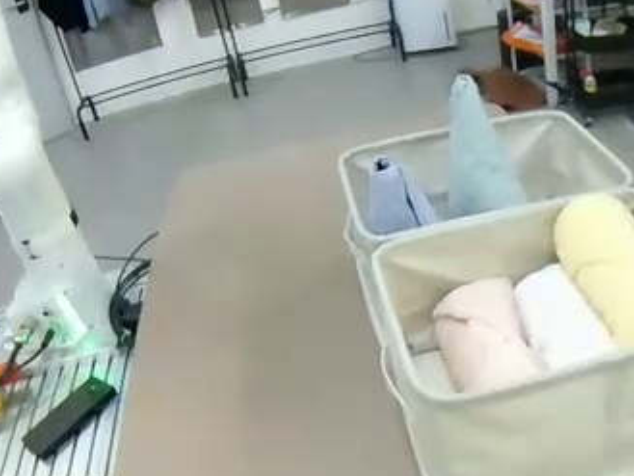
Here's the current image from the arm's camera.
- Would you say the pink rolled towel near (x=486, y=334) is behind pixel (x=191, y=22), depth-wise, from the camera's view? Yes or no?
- No
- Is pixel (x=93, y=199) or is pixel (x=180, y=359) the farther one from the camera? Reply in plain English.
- Looks like pixel (x=93, y=199).
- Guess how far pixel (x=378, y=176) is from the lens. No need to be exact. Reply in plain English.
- Approximately 26 inches.
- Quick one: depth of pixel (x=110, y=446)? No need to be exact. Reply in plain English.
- 35 inches, roughly.
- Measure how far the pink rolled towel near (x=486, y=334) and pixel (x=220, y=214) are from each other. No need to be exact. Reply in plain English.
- The distance is about 23 inches.
